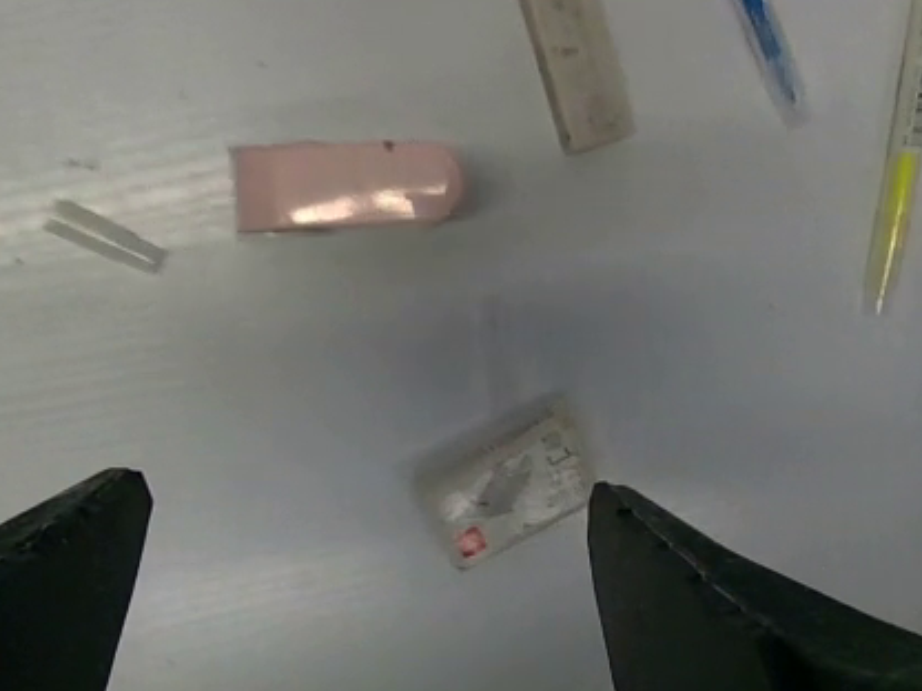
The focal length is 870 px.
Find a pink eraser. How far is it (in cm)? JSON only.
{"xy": [346, 187], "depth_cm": 23.2}
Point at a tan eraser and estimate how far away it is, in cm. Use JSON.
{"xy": [575, 54], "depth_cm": 25.5}
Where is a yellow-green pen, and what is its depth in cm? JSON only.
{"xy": [912, 107], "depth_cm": 27.5}
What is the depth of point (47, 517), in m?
0.12
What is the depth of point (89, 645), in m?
0.13
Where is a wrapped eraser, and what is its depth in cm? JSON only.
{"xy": [506, 488], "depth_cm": 27.4}
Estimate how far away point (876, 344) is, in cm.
29.5
